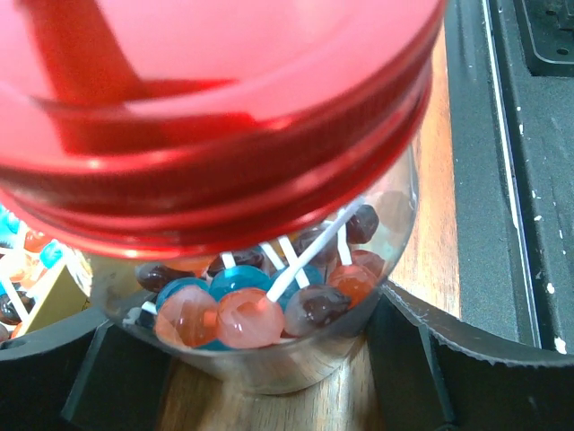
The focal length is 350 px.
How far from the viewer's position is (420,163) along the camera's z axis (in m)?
0.184

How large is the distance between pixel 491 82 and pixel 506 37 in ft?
0.109

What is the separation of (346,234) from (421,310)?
41 millimetres

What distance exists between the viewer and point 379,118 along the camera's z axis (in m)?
0.049

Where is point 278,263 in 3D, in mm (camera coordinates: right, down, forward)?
(-3, 9, 68)

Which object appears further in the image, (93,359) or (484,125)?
(484,125)

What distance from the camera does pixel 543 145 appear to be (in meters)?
0.182

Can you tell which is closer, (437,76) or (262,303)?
(262,303)

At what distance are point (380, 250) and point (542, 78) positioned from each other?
204 mm

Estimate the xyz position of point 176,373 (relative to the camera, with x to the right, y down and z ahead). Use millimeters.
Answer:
(-47, 62, 140)

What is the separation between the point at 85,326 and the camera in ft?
0.274

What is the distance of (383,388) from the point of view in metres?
0.112

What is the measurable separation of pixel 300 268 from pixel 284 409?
0.087 m

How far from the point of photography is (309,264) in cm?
7.0

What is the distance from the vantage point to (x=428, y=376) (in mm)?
77

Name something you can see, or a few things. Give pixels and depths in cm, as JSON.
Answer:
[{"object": "red round lid", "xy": [215, 108], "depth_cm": 4.2}]

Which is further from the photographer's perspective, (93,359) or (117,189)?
(93,359)

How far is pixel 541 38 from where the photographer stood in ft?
0.707
